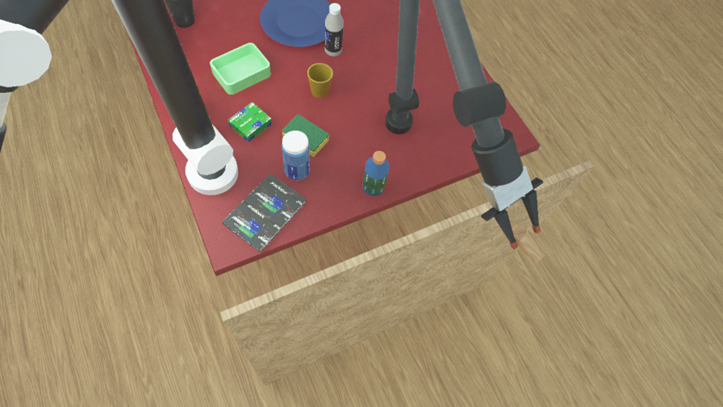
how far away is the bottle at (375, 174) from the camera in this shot 1.24m.
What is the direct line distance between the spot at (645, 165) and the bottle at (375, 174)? 1.82m.
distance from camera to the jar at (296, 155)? 1.23m.
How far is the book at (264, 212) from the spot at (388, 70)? 0.59m.
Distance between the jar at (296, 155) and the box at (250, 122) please 0.23m.
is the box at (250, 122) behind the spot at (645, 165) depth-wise No.
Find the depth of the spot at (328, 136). 1.38m.
